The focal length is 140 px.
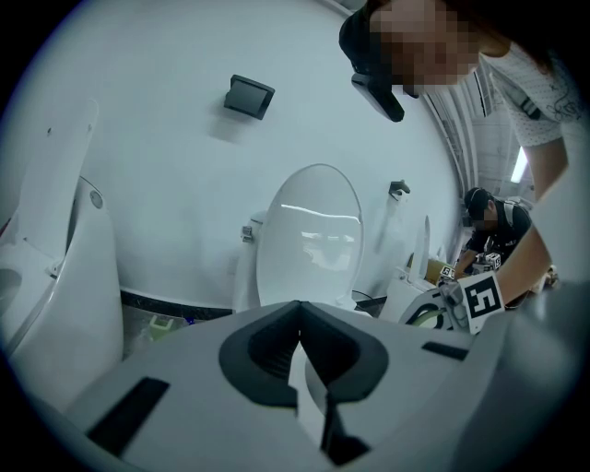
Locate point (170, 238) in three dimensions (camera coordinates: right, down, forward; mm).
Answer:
(-525, 13, 458)

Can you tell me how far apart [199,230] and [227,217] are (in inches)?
5.13

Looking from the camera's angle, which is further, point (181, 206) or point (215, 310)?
point (215, 310)

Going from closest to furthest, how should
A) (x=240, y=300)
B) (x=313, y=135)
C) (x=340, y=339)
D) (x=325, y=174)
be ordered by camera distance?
(x=340, y=339), (x=240, y=300), (x=325, y=174), (x=313, y=135)

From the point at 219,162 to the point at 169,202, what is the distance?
0.26 meters

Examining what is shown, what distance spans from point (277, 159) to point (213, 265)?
542 mm

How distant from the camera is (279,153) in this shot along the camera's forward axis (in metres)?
0.55

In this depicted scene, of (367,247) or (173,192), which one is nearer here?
(173,192)

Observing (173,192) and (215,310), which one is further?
(215,310)

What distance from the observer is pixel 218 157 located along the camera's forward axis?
0.46 meters

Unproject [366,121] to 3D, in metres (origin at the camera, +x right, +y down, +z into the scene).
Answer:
(0.435, -0.718, 0.675)

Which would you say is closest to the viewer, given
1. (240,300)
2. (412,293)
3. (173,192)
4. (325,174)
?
(240,300)

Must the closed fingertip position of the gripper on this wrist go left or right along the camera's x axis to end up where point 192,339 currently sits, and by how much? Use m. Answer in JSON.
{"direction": "left", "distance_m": 0.058}

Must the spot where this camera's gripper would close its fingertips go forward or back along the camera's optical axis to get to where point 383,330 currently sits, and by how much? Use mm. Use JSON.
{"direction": "back", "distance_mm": 53}

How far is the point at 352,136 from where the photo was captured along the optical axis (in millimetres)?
666

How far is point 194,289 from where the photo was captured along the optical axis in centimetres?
54.3

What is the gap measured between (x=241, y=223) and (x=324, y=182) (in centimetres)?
37.8

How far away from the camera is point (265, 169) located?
0.55m

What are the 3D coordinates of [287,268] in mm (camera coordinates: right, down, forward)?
(-26, 86, 351)

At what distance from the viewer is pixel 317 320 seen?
0.08 meters

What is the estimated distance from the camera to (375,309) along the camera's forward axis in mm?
1238

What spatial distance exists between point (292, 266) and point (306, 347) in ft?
0.89

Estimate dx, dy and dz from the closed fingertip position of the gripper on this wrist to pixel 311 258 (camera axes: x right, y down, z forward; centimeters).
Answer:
(3.1, 1.2, 27.2)

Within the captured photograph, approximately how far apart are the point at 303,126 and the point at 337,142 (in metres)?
0.20

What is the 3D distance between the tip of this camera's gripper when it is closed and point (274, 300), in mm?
260

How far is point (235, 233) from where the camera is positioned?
0.57 m

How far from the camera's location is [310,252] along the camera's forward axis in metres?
0.38
